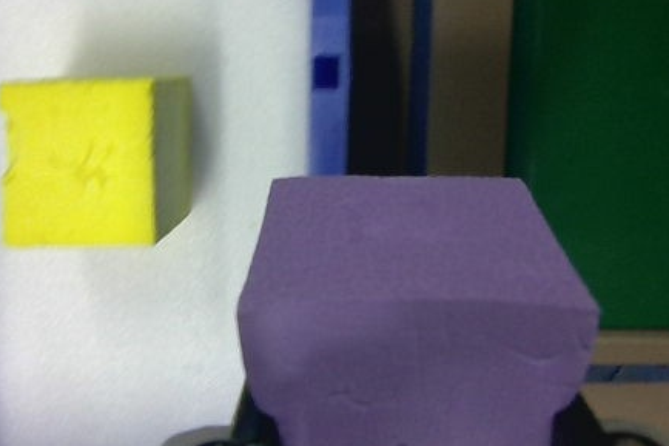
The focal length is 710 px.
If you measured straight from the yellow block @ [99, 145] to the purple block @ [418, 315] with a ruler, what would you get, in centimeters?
18.3
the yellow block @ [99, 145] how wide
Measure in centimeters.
7.5
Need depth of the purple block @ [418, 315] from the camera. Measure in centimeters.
11.9
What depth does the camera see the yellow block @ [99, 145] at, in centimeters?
26.7
